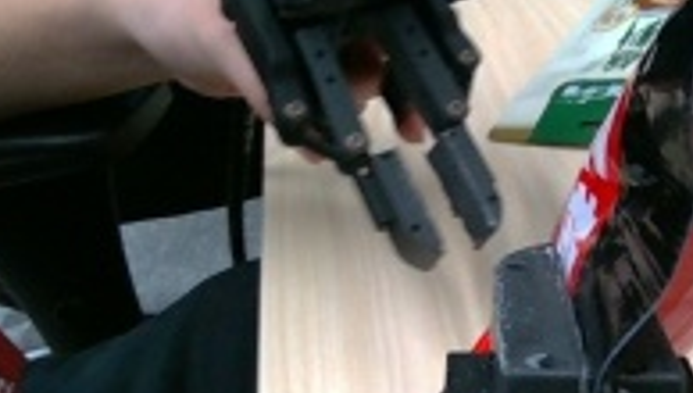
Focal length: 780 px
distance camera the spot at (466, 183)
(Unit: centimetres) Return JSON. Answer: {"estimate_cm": 27}
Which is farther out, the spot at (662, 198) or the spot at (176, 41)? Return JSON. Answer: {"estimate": "spot at (176, 41)"}
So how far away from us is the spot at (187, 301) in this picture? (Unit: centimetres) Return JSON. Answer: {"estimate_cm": 43}
